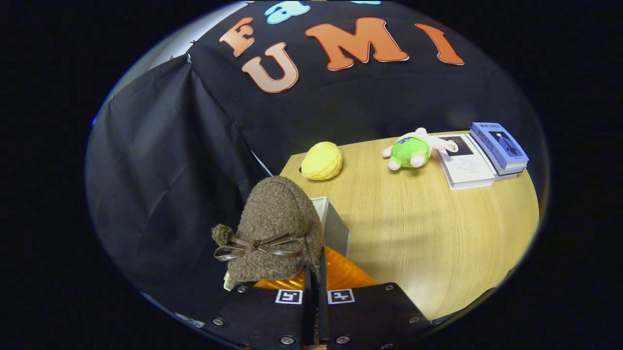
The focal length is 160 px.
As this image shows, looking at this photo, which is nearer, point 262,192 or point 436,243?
point 262,192

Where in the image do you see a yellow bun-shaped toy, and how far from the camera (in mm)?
(321, 161), 548 mm

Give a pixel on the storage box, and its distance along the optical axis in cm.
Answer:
(336,228), 30.6 cm

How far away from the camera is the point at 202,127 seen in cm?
74.9

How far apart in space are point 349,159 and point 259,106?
63.0 cm

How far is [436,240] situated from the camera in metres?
0.27

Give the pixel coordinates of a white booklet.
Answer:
(464, 163)

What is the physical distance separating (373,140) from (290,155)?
541mm

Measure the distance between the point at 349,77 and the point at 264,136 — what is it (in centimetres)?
67.1

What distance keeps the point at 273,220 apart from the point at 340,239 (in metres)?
0.24

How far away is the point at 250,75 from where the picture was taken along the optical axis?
0.64 m

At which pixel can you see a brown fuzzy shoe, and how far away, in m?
[274,228], 0.124 m

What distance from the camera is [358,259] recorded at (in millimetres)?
330

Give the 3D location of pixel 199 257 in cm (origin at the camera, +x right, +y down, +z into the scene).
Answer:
(-65.2, 48.9, 61.4)

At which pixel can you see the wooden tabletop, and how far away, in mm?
[428, 243], 276 mm

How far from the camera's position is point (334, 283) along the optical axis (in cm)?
8.1

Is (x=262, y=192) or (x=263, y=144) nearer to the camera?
(x=262, y=192)

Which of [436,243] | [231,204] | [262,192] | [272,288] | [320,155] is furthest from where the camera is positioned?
[231,204]

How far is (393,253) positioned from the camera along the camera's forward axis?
0.30 m

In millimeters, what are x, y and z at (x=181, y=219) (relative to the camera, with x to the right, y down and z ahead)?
(-719, 237, 604)

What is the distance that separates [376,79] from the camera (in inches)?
19.71

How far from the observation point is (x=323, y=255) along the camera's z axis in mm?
117

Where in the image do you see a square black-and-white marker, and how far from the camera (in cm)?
[289,296], 5.9 cm
